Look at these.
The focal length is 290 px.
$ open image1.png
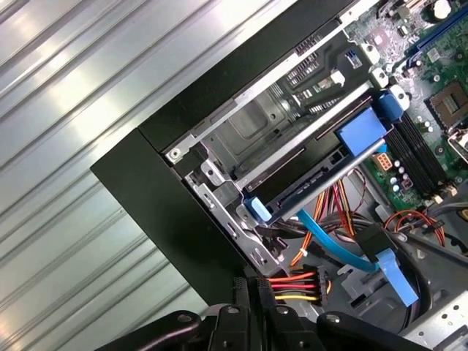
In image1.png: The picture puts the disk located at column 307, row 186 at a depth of 0.194 m.
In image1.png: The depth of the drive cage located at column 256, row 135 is 0.337 m.
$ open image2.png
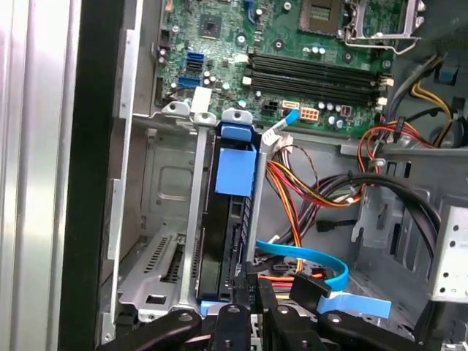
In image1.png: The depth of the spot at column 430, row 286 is 0.258 m.
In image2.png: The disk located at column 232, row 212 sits 0.176 m from the camera.
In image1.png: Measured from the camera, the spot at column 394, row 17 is 0.316 m away.
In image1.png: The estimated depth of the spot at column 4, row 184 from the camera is 0.331 m.
